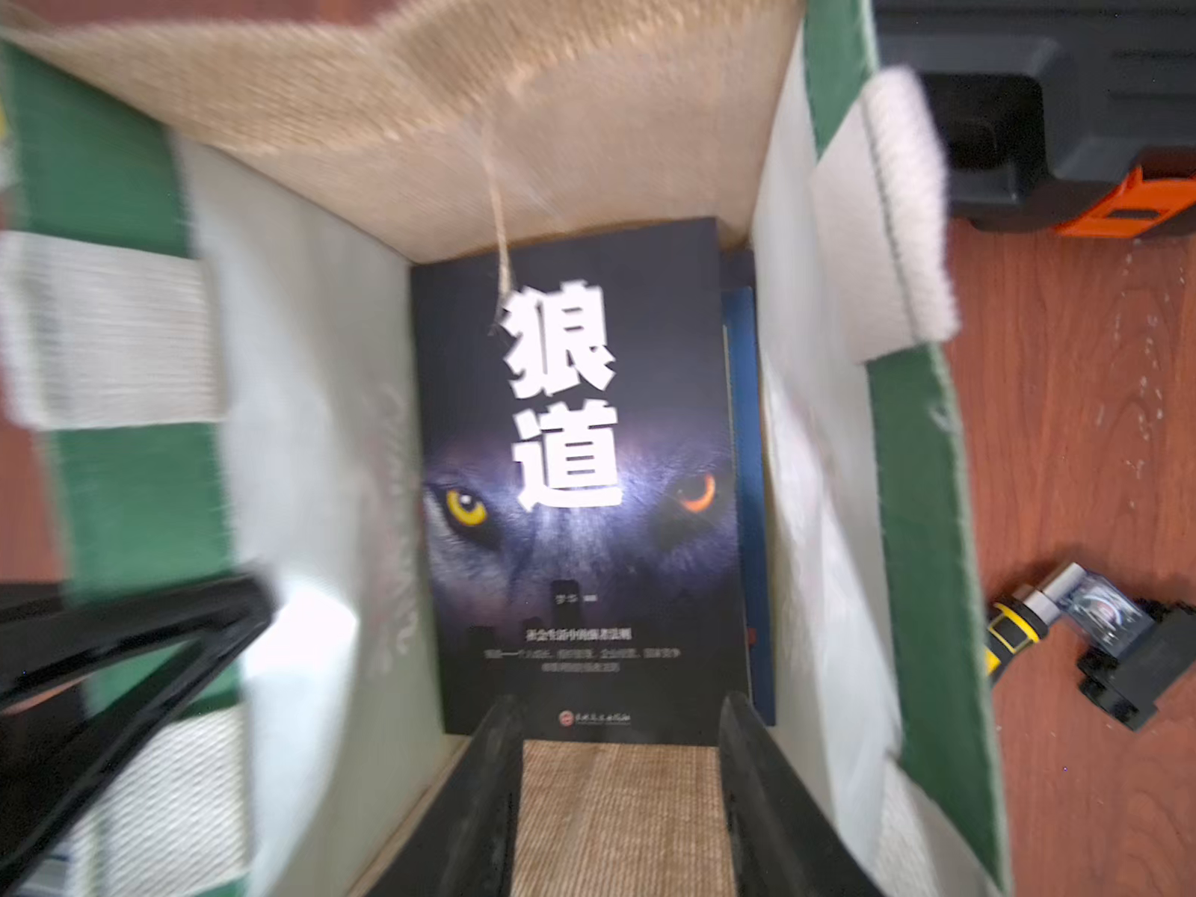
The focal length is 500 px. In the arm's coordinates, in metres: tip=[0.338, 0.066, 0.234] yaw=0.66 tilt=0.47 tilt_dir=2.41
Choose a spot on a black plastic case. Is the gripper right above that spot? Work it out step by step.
Black plastic case: at (1095, 102)
Where the gripper would land: (661, 568)
Gap right in the image ≈ 0.181 m
Gap up in the image ≈ 0.185 m
Image right, in the arm's axes = (cos(yaw), sin(yaw)) = (cos(0.66), sin(0.66)) = (0.790, 0.613)
Image up, in the arm's axes = (-sin(yaw), cos(yaw)) = (-0.613, 0.790)
Move = gap right × image right + gap up × image up = 0.181 × (0.790, 0.613) + 0.185 × (-0.613, 0.790) = (0.030, 0.257) m
New position = tip + move = (0.338, 0.066) + (0.030, 0.257) = (0.368, 0.323) m
Length of the move = √(0.030² + 0.257²) = 0.259 m
Lined up (within 0.02 m)? 0.259 ≥ 0.02, so no
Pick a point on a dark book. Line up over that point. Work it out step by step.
Dark book: at (575, 480)
Where the gripper would land: (661, 568)
Gap right in the image ≈ -0.039 m
Gap up in the image ≈ 0.035 m
Image right, in the arm's axes = (cos(yaw), sin(yaw)) = (cos(0.66), sin(0.66)) = (0.790, 0.613)
Image up, in the arm's axes = (-sin(yaw), cos(yaw)) = (-0.613, 0.790)
Move = gap right × image right + gap up × image up = -0.039 × (0.790, 0.613) + 0.035 × (-0.613, 0.790) = (-0.052, 0.004) m
New position = tip + move = (0.338, 0.066) + (-0.052, 0.004) = (0.286, 0.070) m
Length of the move = √((-0.052)² + 0.004²) = 0.052 m
Lined up before moving (within 0.02 m)? 0.052 ≥ 0.02, so no
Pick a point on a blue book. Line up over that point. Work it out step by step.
Blue book: at (747, 498)
Where the gripper would land: (661, 568)
Gap right in the image ≈ 0.037 m
Gap up in the image ≈ 0.028 m
Image right, in the arm's axes = (cos(yaw), sin(yaw)) = (cos(0.66), sin(0.66)) = (0.790, 0.613)
Image up, in the arm's axes = (-sin(yaw), cos(yaw)) = (-0.613, 0.790)
Move = gap right × image right + gap up × image up = 0.037 × (0.790, 0.613) + 0.028 × (-0.613, 0.790) = (0.012, 0.045) m
New position = tip + move = (0.338, 0.066) + (0.012, 0.045) = (0.350, 0.111) m
Length of the move = √(0.012² + 0.045²) = 0.047 m
Lined up before moving (within 0.02 m)? 0.047 ≥ 0.02, so no
